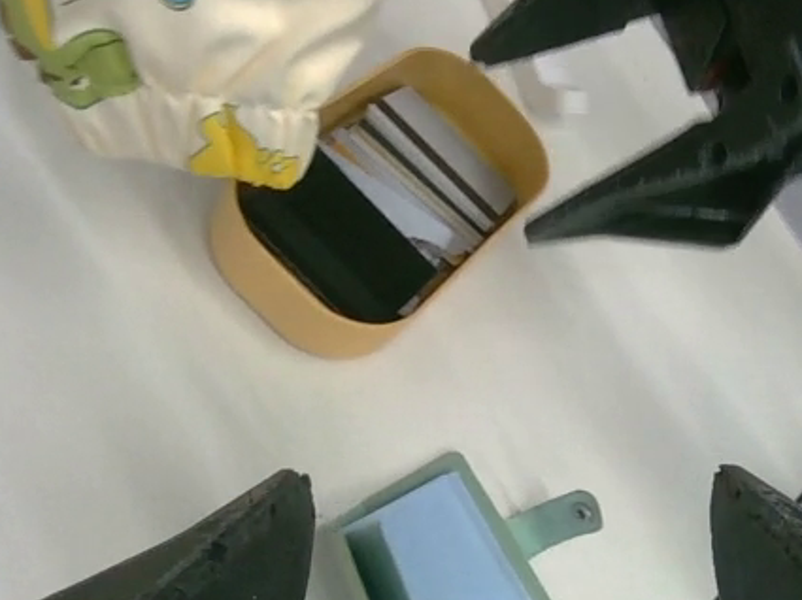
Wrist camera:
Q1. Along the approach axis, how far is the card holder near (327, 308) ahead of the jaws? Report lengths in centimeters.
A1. Estimated 17.5 centimeters.

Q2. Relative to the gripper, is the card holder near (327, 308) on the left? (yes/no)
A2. Yes

